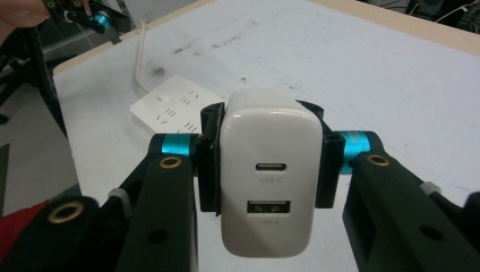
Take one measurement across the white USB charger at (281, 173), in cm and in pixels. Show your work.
Real size ≈ 3.4 cm
Edge pixels: (221, 173), (318, 173)
Size in the image = 318 - 221 = 97 px
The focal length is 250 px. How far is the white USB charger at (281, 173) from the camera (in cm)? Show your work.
Distance = focal length · real size / size in the image = 250 · 3.4 / 97 = 8.8 cm
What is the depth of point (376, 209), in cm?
6.3
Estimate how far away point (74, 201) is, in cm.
6.0
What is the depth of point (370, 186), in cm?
6.7
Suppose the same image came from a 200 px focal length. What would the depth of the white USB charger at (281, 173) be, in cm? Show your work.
Distance = focal length · real size / size in the image = 200 · 3.4 / 97 = 7.0 cm
